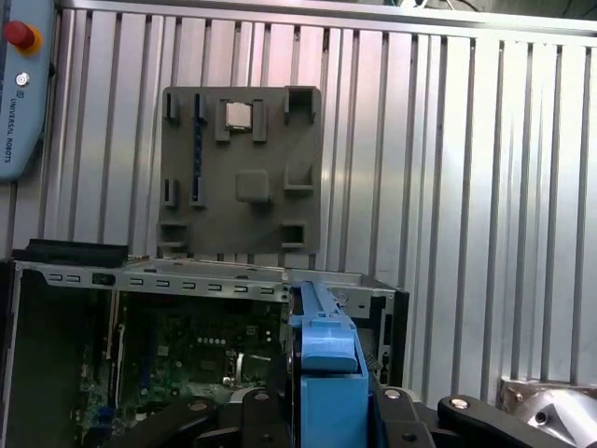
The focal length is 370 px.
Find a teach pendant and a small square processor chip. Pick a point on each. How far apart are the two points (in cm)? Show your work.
Teach pendant: at (24, 84), depth: about 45.2 cm
Small square processor chip: at (238, 115), depth: about 47.2 cm
Offset across the image: about 26.3 cm
Depth offset = 47.2 - 45.2 = 2.0 cm
Total distance = sqrt(offset across the image^2 + depth offset^2) = sqrt(26.3^2 + 2.0^2) = 26.4 cm
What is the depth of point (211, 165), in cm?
48.0
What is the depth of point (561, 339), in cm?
49.2
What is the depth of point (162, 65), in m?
0.492
